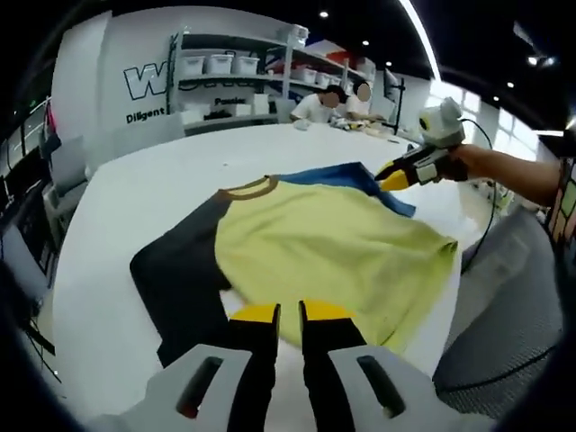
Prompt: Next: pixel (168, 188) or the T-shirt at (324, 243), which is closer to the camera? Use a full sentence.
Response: In the comparison between pixel (168, 188) and the T-shirt at (324, 243), the closer to the camera is the T-shirt at (324, 243).

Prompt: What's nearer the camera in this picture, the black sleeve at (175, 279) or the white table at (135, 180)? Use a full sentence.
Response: Checking the black sleeve at (175, 279) against the white table at (135, 180), the one with less depth is the black sleeve.

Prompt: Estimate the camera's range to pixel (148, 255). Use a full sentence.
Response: Pixel (148, 255) is at a depth of 19.4 centimeters.

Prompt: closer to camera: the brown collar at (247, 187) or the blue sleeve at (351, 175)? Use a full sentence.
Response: The brown collar at (247, 187) and the blue sleeve at (351, 175) differ in depth, and the closer of them is the brown collar.

